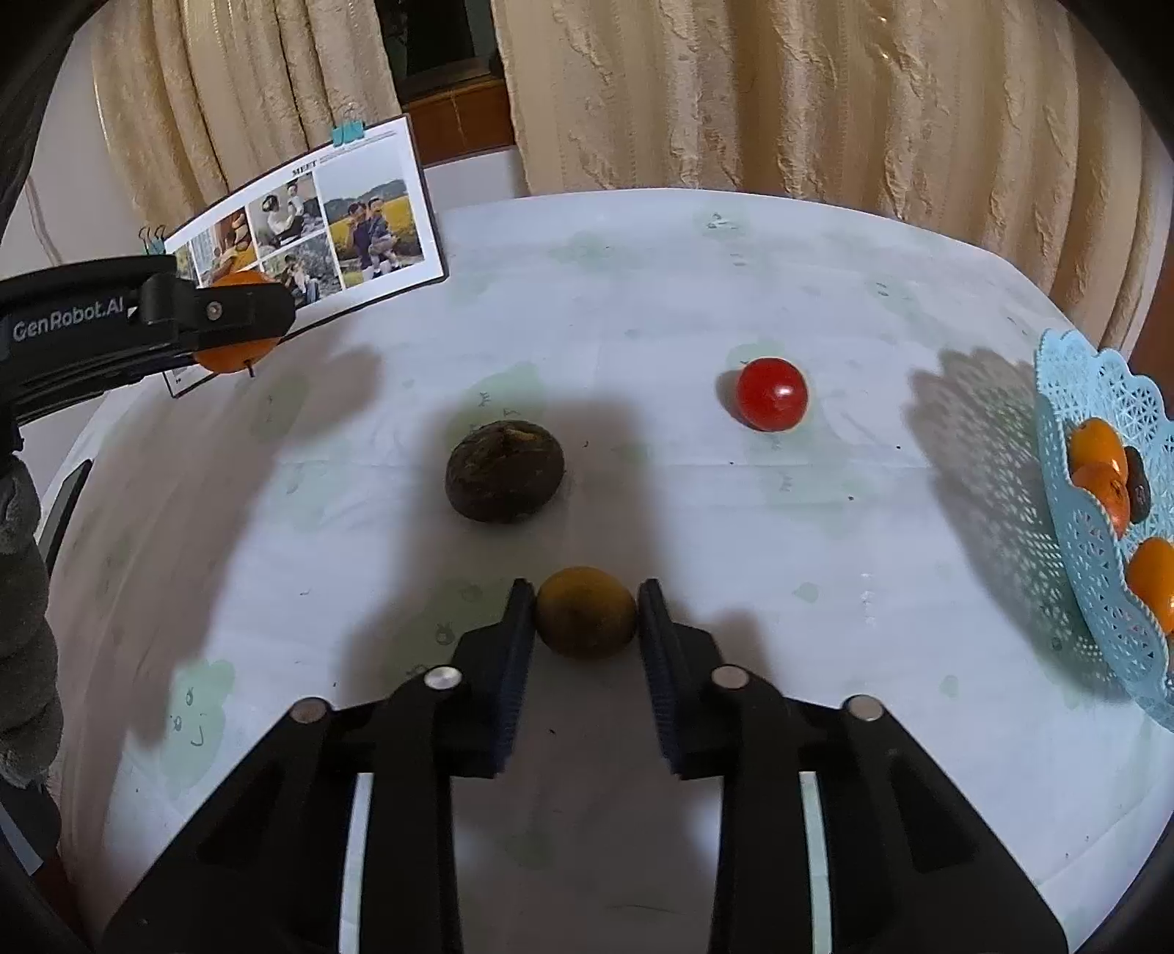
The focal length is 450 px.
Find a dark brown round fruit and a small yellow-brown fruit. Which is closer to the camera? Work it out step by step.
Dark brown round fruit: at (505, 469), depth ≈ 14.4 cm
Small yellow-brown fruit: at (584, 610), depth ≈ 10.9 cm
Depths: 10.9 < 14.4
Closer to the camera: small yellow-brown fruit
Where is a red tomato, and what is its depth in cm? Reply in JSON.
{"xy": [771, 393], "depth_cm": 15.5}
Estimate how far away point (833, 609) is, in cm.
11.7
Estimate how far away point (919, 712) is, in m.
0.09
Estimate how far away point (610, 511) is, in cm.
15.3
